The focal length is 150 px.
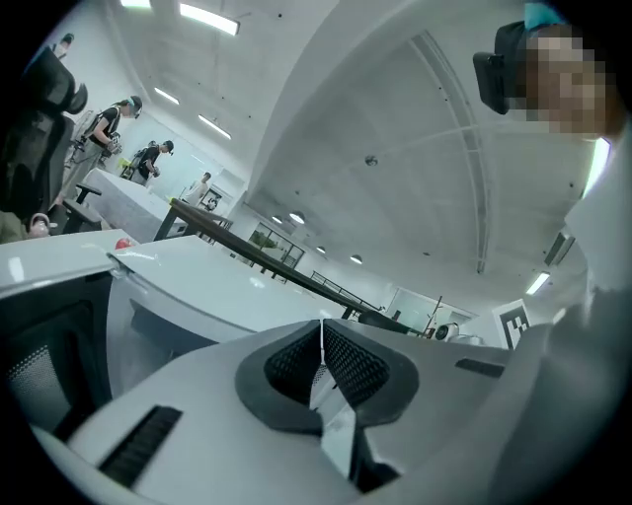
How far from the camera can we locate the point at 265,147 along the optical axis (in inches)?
70.12

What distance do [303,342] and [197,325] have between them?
10.5 cm

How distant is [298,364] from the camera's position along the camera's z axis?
0.262ft

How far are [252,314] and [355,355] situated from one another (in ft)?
0.436

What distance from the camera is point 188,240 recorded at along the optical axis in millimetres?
240

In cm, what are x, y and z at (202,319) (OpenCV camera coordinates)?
(-10.3, 6.3, 11.0)

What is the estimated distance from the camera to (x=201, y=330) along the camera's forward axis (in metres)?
0.111

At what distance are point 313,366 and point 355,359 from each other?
0.132ft

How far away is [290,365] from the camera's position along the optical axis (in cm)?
7.3

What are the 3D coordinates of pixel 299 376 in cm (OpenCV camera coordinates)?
(-1.1, 8.1, 7.8)

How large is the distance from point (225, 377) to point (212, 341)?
0.107m

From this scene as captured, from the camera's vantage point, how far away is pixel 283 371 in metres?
0.068

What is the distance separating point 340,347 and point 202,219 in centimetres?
83.7

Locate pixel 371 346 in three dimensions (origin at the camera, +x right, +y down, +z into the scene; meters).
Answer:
(0.030, 0.052, 0.070)

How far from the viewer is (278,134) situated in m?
1.429

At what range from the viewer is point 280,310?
225mm

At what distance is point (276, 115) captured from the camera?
3.796 ft
